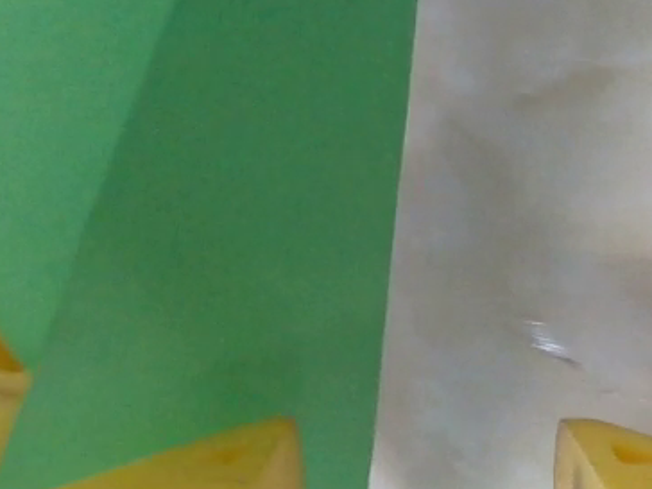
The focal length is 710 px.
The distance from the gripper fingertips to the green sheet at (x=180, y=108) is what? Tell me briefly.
Roughly 5.4 cm.

